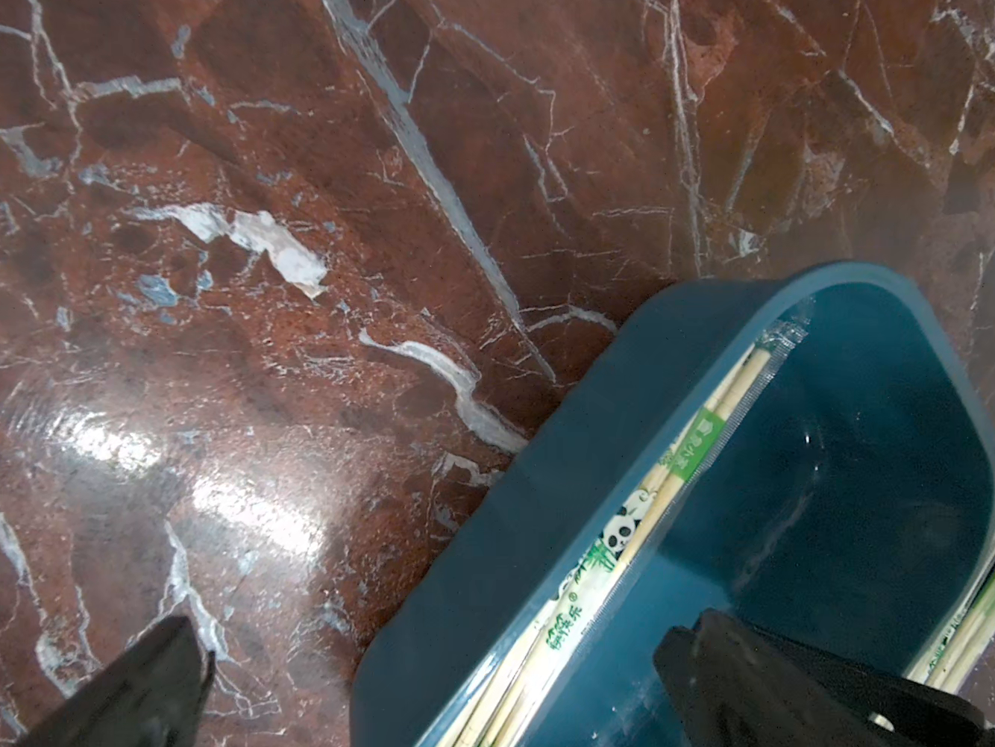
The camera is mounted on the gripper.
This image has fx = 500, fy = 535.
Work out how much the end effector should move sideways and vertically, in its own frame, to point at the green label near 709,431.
The sideways and vertical offset from the gripper's axis to the green label near 709,431 is 103mm to the right and 25mm down.
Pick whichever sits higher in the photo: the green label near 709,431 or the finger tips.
In the photo, the green label near 709,431 appears higher than the finger tips.
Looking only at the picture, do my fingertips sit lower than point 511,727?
No.
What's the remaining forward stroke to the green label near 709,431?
The remaining forward travel before the fingers are even with the green label near 709,431 is 100mm.
